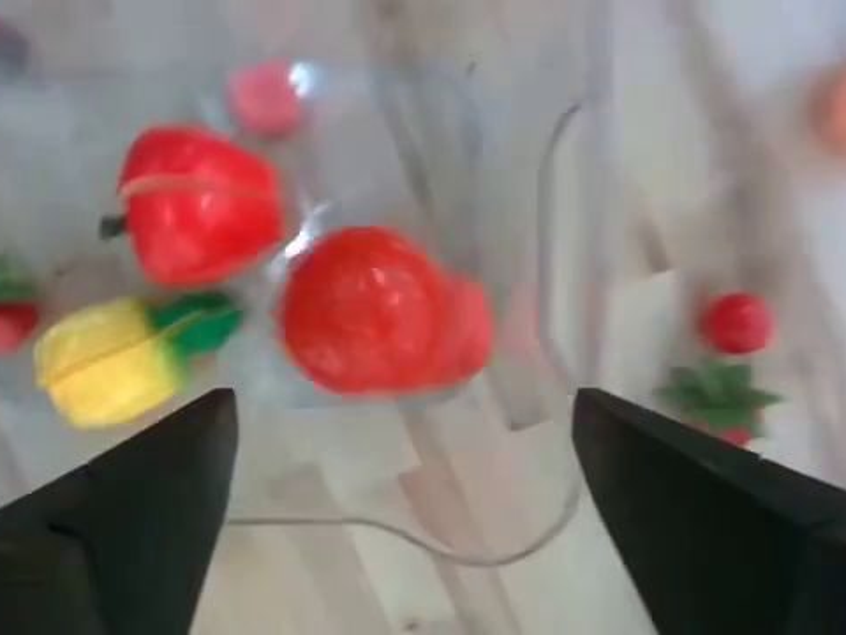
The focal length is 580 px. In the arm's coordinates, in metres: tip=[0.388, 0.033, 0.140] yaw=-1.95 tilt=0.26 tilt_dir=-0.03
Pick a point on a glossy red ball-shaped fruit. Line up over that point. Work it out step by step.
Glossy red ball-shaped fruit: at (735, 320)
Spot straight below the gripper: (421, 318)
Offset right in the picture ≈ 0.127 m
Offset up in the picture ≈ 0.003 m
Picture right, in the arm's axes = (cos(yaw), sin(yaw)) = (cos(-1.95), sin(-1.95)) = (-0.370, -0.929)
Picture up, in the arm's axes = (-sin(yaw), cos(yaw)) = (0.929, -0.370)
Move = offset right * picture right + offset up * picture up = 0.127 * (-0.370, -0.929) + 0.003 * (0.929, -0.370) = (-0.044, -0.119) m
Goal = tip + move = (0.388, 0.033) + (-0.044, -0.119) = (0.344, -0.086) m
Length of the move = sqrt((-0.044)^2 + (-0.119)^2) = 0.127 m
Lined up before the move (within 0.02 m)? 0.127 >= 0.02, so no
